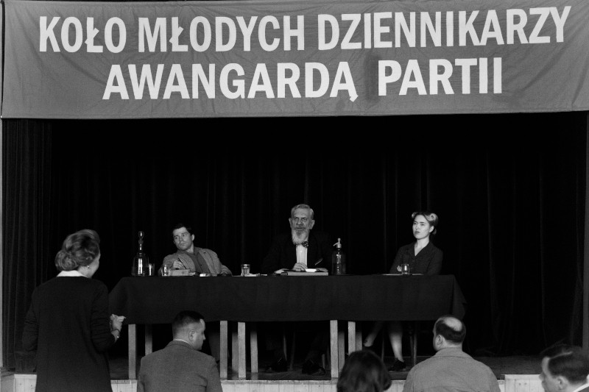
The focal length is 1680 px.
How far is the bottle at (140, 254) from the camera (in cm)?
1264.3
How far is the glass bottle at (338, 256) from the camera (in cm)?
1271.2
